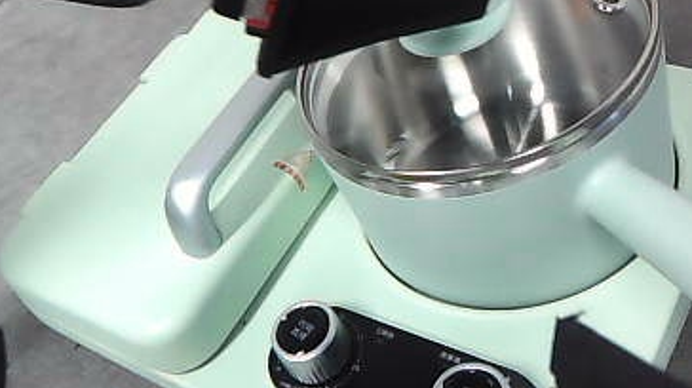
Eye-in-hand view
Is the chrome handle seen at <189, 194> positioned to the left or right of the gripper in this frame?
left
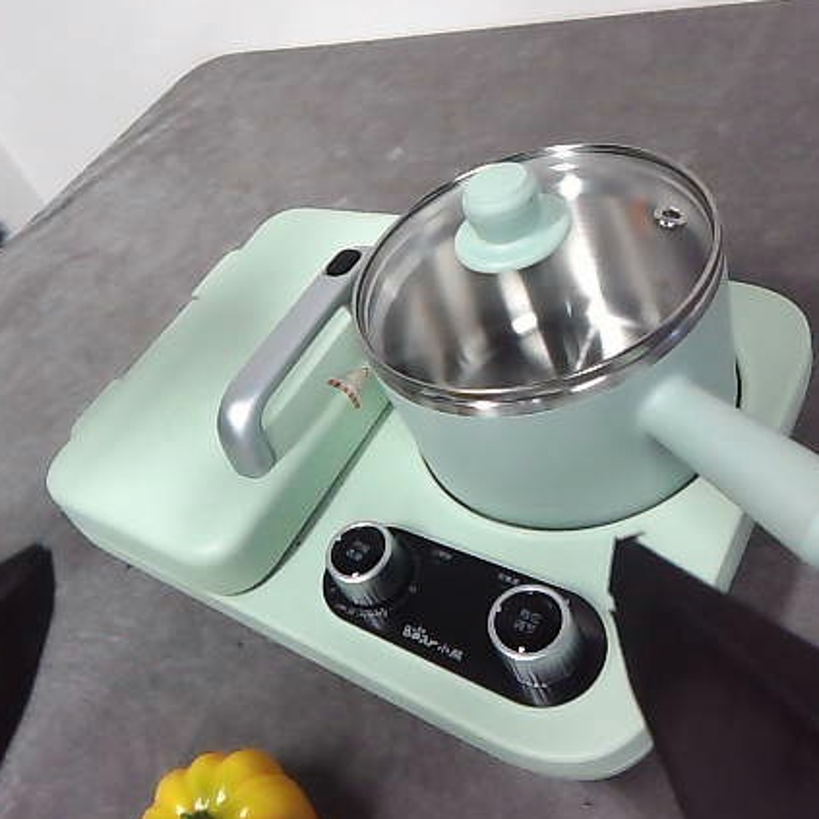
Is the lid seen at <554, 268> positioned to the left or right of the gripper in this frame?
right
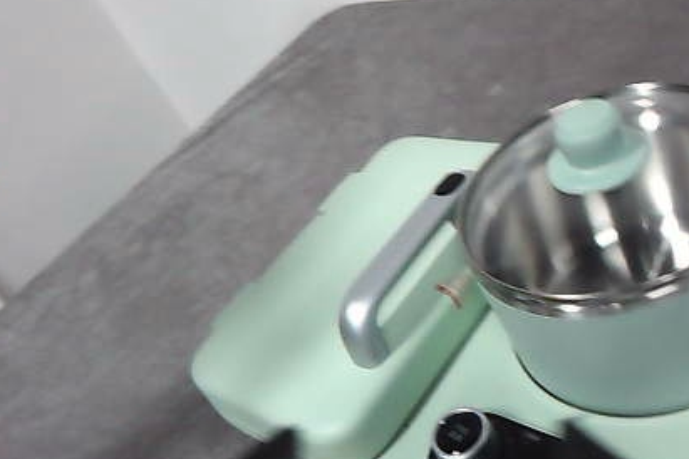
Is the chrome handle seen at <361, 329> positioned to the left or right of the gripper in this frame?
left
